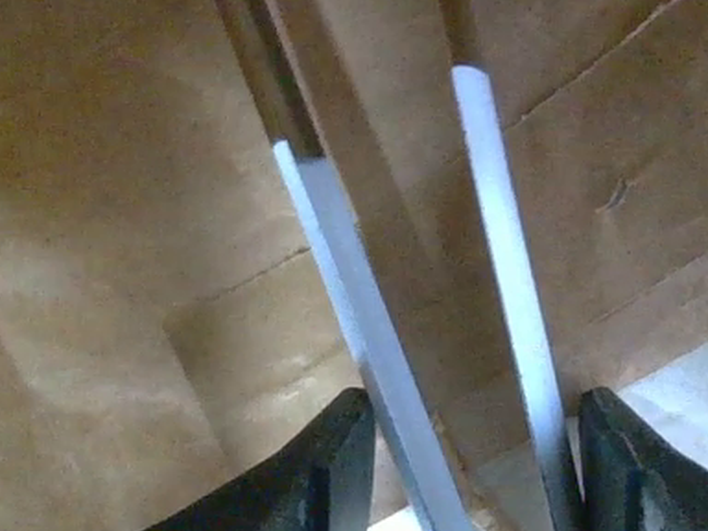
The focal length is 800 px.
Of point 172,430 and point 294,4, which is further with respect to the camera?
point 172,430

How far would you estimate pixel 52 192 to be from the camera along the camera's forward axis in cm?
14.1

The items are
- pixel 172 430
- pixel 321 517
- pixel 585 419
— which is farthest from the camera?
pixel 172 430

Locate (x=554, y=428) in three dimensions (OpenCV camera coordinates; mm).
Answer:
(35, 29, 135)

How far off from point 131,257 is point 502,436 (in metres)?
0.070

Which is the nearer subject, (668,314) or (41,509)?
(668,314)

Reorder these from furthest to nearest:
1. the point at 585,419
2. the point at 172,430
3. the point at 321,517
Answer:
1. the point at 172,430
2. the point at 585,419
3. the point at 321,517

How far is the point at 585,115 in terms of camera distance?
129 millimetres

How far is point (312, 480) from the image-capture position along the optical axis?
10.0cm

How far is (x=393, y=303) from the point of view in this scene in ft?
0.447

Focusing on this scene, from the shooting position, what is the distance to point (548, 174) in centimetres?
13.1

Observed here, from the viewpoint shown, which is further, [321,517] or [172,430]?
[172,430]

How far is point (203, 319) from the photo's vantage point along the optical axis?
0.471ft

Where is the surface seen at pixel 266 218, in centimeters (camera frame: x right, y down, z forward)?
(-1.4, -0.8, 13.7)

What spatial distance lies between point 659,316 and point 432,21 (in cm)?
6.2

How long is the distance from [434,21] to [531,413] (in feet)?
0.220

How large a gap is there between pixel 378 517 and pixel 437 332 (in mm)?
40

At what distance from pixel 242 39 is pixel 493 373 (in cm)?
6.8

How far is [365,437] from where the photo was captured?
4.71 inches

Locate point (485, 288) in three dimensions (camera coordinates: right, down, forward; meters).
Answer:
(0.023, 0.004, 0.135)

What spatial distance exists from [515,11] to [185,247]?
0.219 ft

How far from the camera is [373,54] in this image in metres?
0.130

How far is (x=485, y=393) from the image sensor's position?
0.451ft
